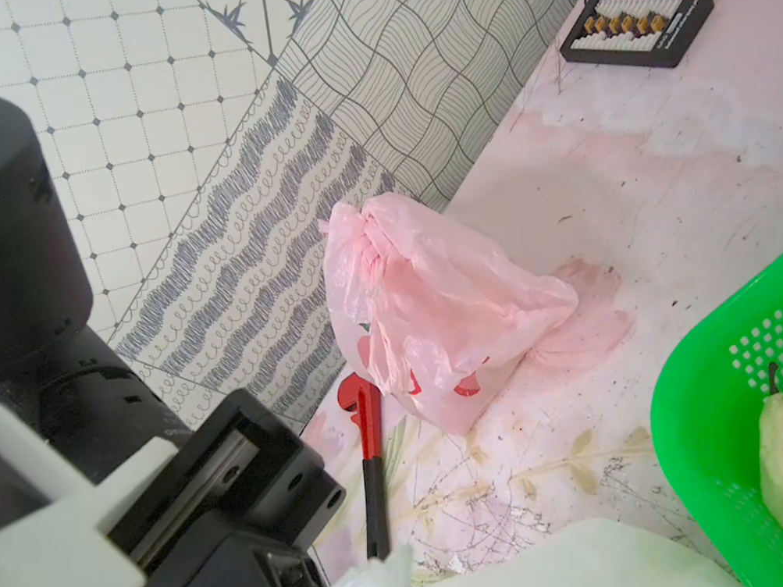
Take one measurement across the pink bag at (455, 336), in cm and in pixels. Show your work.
Real span ≈ 15.7 cm
Edge pixels: (425, 418), (491, 240)
Apparent span = sqrt((491 - 425)^2 + (418 - 240)^2) = 190 px
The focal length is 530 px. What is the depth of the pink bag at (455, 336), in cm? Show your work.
Distance from the camera = focal length * real span / apparent span = 530 * 15.7 / 190 = 43.8 cm
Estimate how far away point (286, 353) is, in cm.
72.3
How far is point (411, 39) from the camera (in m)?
0.623
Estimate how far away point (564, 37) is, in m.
0.629
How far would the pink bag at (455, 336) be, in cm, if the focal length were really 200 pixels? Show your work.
Distance from the camera = focal length * real span / apparent span = 200 * 15.7 / 190 = 16.5 cm
